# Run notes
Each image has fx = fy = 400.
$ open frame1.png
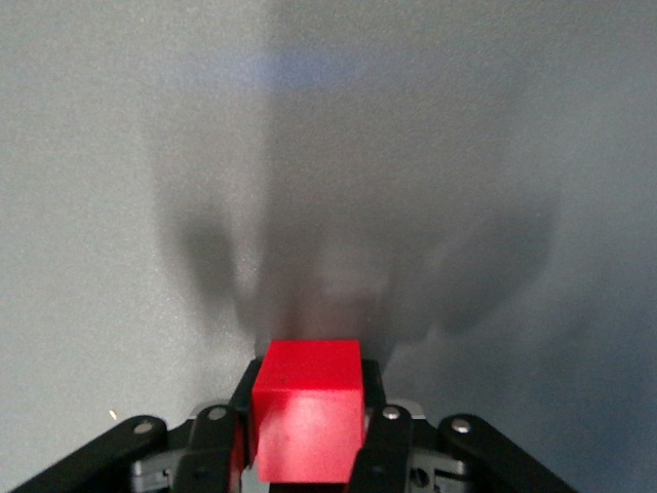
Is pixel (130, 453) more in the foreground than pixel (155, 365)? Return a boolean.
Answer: true
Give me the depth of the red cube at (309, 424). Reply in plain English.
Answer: Looks like 0.116 m.
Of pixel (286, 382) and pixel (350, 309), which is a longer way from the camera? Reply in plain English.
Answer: Pixel (350, 309) is deeper.
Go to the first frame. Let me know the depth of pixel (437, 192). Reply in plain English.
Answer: Looks like 0.136 m.
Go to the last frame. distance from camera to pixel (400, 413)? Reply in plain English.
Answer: I'd say 0.116 m.
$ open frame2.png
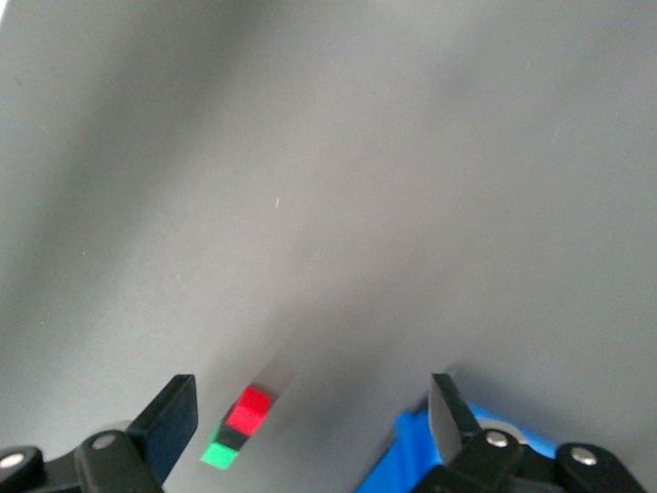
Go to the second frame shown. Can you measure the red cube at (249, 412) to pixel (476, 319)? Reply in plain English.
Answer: The distance is about 0.288 m.
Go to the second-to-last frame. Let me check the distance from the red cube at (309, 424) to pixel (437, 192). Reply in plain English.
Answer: roughly 0.085 m
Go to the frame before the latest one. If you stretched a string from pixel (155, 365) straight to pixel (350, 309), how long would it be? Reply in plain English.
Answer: Around 0.076 m, point to point.
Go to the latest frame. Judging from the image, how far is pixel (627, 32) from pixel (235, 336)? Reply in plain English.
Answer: Close to 0.508 m.
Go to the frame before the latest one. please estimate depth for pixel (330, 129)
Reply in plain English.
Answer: It's about 0.126 m away.
